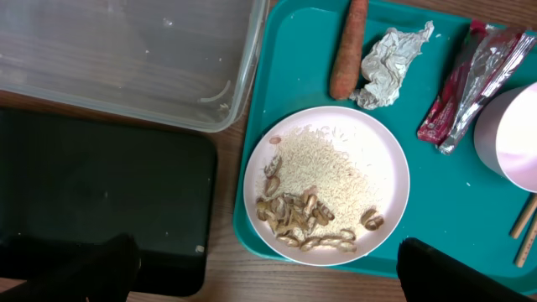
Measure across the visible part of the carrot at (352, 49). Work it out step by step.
Real size ≈ 2.2 cm
Opposite edges: (339, 47), (361, 51)
Size in pixels = √((361 - 339)² + (51 - 47)²) = 22 px
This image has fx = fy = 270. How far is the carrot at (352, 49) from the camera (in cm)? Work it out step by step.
Distance from the camera = focal length · real size / size in pixels = 270 · 2.2 / 22 = 27.0 cm
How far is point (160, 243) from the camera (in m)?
0.331
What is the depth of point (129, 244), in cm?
9.0
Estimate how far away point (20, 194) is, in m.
0.316
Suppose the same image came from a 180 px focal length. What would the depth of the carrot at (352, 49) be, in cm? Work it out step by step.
Distance from the camera = focal length · real size / size in pixels = 180 · 2.2 / 22 = 18.0 cm
